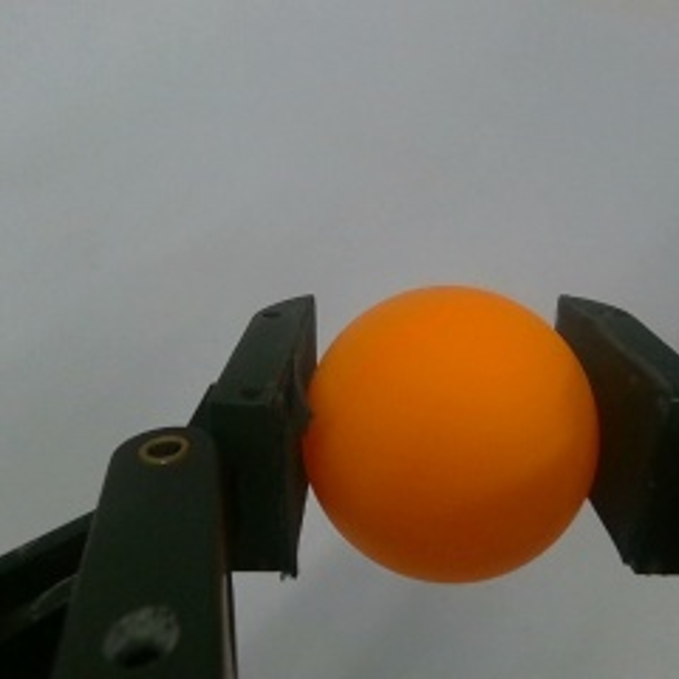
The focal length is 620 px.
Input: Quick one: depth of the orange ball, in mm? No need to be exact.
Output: About 80 mm.
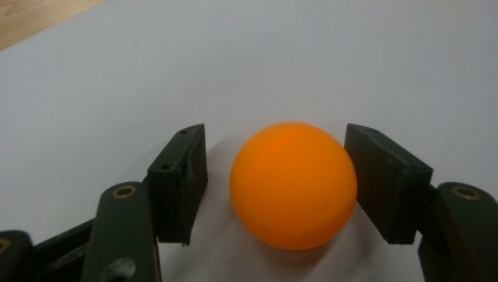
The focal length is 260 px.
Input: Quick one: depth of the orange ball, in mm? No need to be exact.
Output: About 72 mm.
